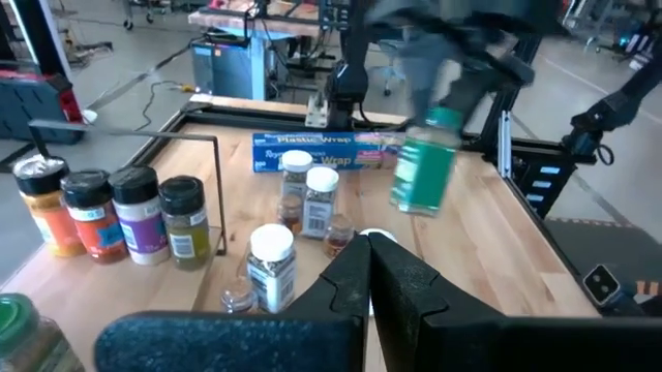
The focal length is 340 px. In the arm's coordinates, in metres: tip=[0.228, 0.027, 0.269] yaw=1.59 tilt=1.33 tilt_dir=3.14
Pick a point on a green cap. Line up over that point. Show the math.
Green cap: at (19, 315)
Going straight down, the gripper lands: below the image
Offset right in the image ≈ -0.203 m
Offset up in the image ≈ 0.052 m
Image right, in the arm's axes = (cos(yaw), sin(yaw)) = (cos(1.59), sin(1.59)) = (-0.019, 1.000)
Image up, in the arm's axes = (-sin(yaw), cos(yaw)) = (-1.000, -0.019)
Move = offset right × image right + offset up × image up = -0.203 × (-0.019, 1.000) + 0.052 × (-1.000, -0.019) = (-0.048, -0.204) m
Target = tip + move = (0.228, 0.027) + (-0.048, -0.204) = (0.180, -0.177) m
Distance to move = √((-0.048)² + (-0.204)²) = 0.210 m
Lined up to begin with (within 0.02 m)? 0.210 ≥ 0.02, so no
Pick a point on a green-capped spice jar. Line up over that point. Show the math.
Green-capped spice jar: at (35, 349)
Going straight down, the gripper lands: below the image
Offset right in the image ≈ -0.197 m
Offset up in the image ≈ 0.044 m
Image right, in the arm's axes = (cos(yaw), sin(yaw)) = (cos(1.59), sin(1.59)) = (-0.019, 1.000)
Image up, in the arm's axes = (-sin(yaw), cos(yaw)) = (-1.000, -0.019)
Move = offset right × image right + offset up × image up = -0.197 × (-0.019, 1.000) + 0.044 × (-1.000, -0.019) = (-0.040, -0.198) m
Target = tip + move = (0.228, 0.027) + (-0.040, -0.198) = (0.188, -0.171) m
Distance to move = √((-0.040)² + (-0.198)²) = 0.202 m
Lined up to begin with (within 0.02 m)? 0.202 ≥ 0.02, so no
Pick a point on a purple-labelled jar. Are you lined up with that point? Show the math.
Purple-labelled jar: at (134, 180)
Going straight down, the gripper lands: below the image
Offset right in the image ≈ -0.201 m
Offset up in the image ≈ 0.203 m
Image right, in the arm's axes = (cos(yaw), sin(yaw)) = (cos(1.59), sin(1.59)) = (-0.019, 1.000)
Image up, in the arm's axes = (-sin(yaw), cos(yaw)) = (-1.000, -0.019)
Move = offset right × image right + offset up × image up = -0.201 × (-0.019, 1.000) + 0.203 × (-1.000, -0.019) = (-0.199, -0.205) m
Target = tip + move = (0.228, 0.027) + (-0.199, -0.205) = (0.029, -0.178) m
Distance to move = √((-0.199)² + (-0.205)²) = 0.286 m
Lined up (within 0.02 m)? 0.286 ≥ 0.02, so no
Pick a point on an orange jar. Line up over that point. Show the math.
Orange jar: at (39, 171)
Going straight down, the gripper lands: below the image
Offset right in the image ≈ -0.294 m
Offset up in the image ≈ 0.204 m
Image right, in the arm's axes = (cos(yaw), sin(yaw)) = (cos(1.59), sin(1.59)) = (-0.019, 1.000)
Image up, in the arm's axes = (-sin(yaw), cos(yaw)) = (-1.000, -0.019)
Move = offset right × image right + offset up × image up = -0.294 × (-0.019, 1.000) + 0.204 × (-1.000, -0.019) = (-0.198, -0.298) m
Target = tip + move = (0.228, 0.027) + (-0.198, -0.298) = (0.030, -0.271) m
Distance to move = √((-0.198)² + (-0.298)²) = 0.358 m
Lined up to begin with (within 0.02 m)? 0.358 ≥ 0.02, so no
